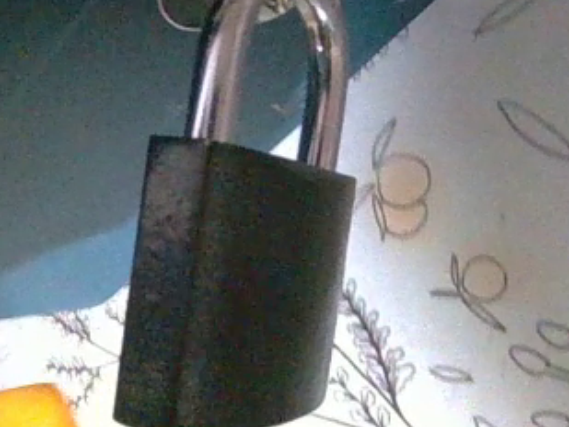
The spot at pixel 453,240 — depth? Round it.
approximately 12 centimetres
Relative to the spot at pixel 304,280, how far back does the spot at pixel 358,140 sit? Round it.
approximately 5 centimetres
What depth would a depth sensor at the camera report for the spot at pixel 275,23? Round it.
approximately 10 centimetres
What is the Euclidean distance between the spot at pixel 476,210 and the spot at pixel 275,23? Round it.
approximately 4 centimetres
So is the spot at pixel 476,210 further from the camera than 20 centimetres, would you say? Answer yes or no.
no
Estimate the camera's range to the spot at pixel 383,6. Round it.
approximately 11 centimetres
